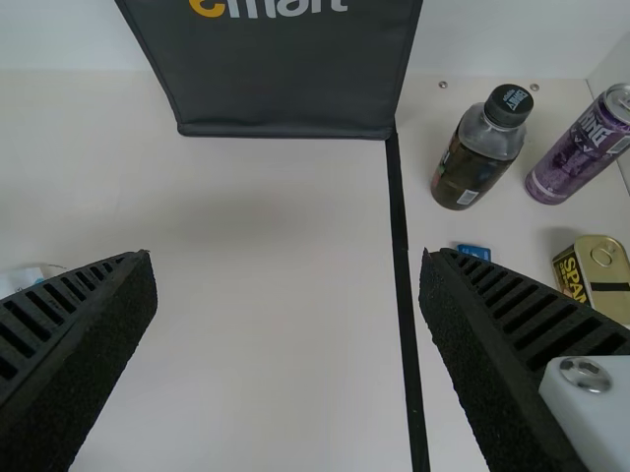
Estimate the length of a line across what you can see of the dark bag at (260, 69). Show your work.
Physical size: about 29.0 cm
Opposite edges: (154, 69), (405, 69)
Apparent size = 405 - 154 = 251 px
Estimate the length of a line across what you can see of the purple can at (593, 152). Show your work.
Physical size: about 5.7 cm
Opposite edges: (569, 130), (608, 166)
Apparent size = sqrt((608 - 569)^2 + (166 - 130)^2) = 53 px
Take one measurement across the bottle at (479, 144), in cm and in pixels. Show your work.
Physical size: about 6.6 cm
Opposite edges: (454, 132), (512, 161)
Apparent size = sqrt((512 - 454)^2 + (161 - 132)^2) = 65 px
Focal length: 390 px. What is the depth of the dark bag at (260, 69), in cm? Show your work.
Depth = focal length * physical size / apparent size = 390 * 29.0 / 251 = 45.1 cm
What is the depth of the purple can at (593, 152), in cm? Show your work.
Depth = focal length * physical size / apparent size = 390 * 5.7 / 53 = 41.9 cm
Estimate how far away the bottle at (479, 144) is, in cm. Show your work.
Depth = focal length * physical size / apparent size = 390 * 6.6 / 65 = 39.6 cm
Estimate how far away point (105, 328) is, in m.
0.084
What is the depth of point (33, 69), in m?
0.593
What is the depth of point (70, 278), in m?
0.091
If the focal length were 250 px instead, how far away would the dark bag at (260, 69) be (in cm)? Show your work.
Depth = focal length * physical size / apparent size = 250 * 29.0 / 251 = 28.9 cm
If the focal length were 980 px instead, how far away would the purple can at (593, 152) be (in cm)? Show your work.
Depth = focal length * physical size / apparent size = 980 * 5.7 / 53 = 105.4 cm
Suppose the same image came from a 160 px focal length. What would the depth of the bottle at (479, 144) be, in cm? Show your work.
Depth = focal length * physical size / apparent size = 160 * 6.6 / 65 = 16.2 cm
